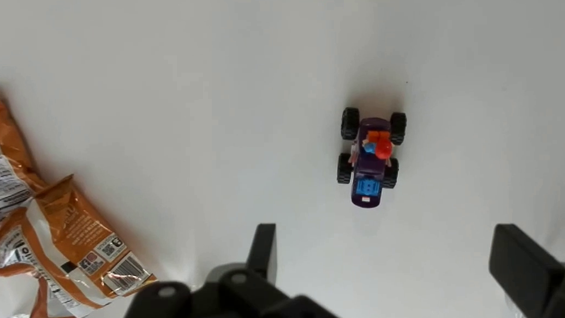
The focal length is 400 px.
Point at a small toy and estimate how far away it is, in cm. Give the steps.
Pixel: (376, 134)
Edge pixels: (365, 207), (374, 117)
Span in the image = sqrt((374 - 365)^2 + (207 - 117)^2) = 90 px
Actual span ≈ 7.5 cm
Depth = focal length * actual span / span in the image = 400 * 7.5 / 90 = 33.3 cm
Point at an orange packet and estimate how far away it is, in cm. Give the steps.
Pixel: (54, 241)
Edge pixels: (11, 214), (91, 311)
Span in the image = sqrt((91 - 11)^2 + (311 - 214)^2) = 126 px
Actual span ≈ 12.0 cm
Depth = focal length * actual span / span in the image = 400 * 12.0 / 126 = 38.1 cm
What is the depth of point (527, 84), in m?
0.33
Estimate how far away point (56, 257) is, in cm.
38.3
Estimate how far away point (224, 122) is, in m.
0.37
